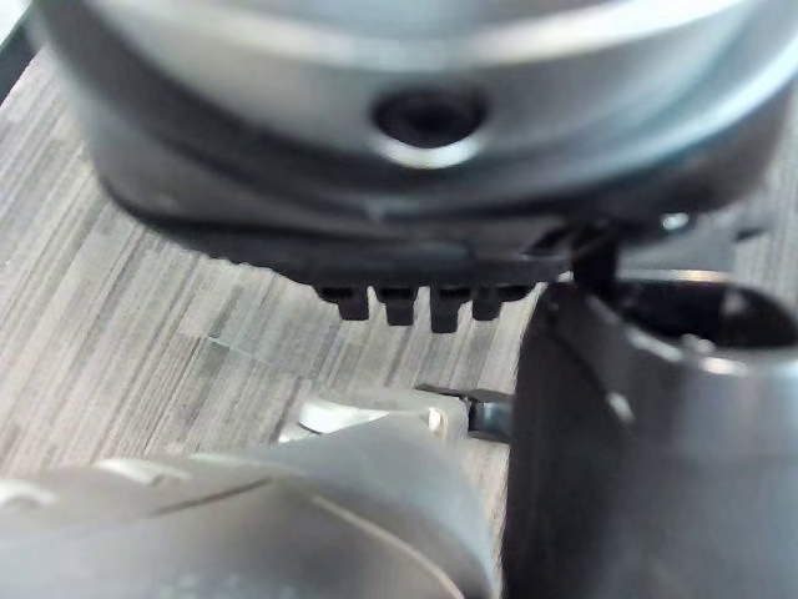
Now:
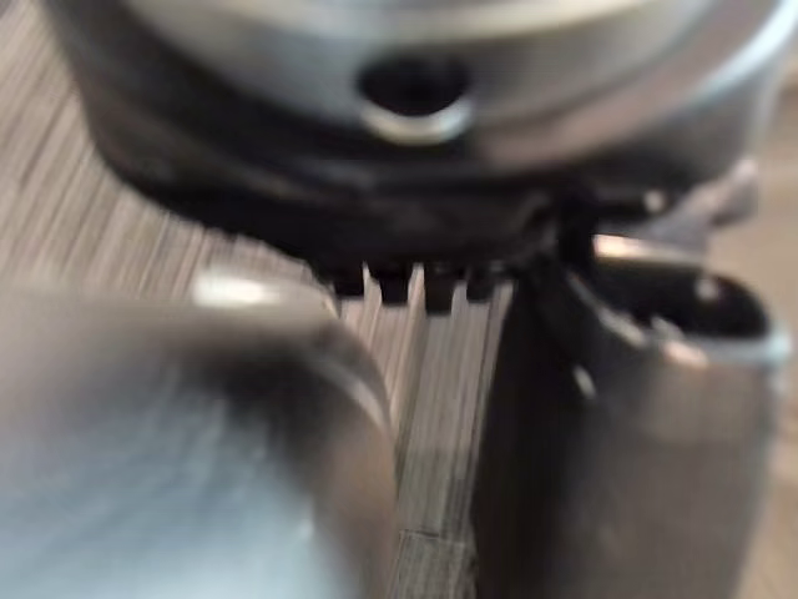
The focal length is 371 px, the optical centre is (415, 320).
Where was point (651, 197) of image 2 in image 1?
moved
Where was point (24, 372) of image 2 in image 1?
out of view
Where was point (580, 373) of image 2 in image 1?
moved
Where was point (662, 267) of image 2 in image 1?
moved
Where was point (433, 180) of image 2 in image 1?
moved
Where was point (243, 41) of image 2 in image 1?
moved
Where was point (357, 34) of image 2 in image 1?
moved
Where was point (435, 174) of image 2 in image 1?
moved
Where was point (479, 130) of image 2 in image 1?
moved
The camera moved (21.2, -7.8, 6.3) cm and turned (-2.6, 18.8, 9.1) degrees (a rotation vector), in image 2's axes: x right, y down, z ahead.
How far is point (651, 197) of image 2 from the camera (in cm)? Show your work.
Same point in image 1: it moved, so can't triangulate
Depth by eye ~ 4.6 cm
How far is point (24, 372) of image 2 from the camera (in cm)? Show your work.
Same point in image 1: out of view, so can't triangulate
Depth by eye ~ 5.0 cm
